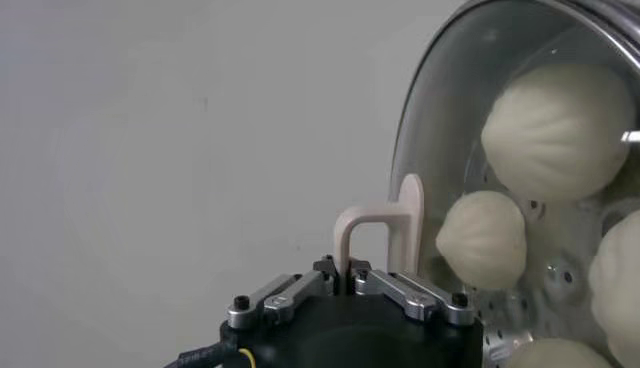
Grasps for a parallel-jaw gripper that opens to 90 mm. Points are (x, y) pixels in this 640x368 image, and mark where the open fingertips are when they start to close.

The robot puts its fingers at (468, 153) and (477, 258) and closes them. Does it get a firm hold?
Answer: No

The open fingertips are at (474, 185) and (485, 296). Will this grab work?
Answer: Yes

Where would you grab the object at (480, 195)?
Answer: [[471, 187], [508, 296]]

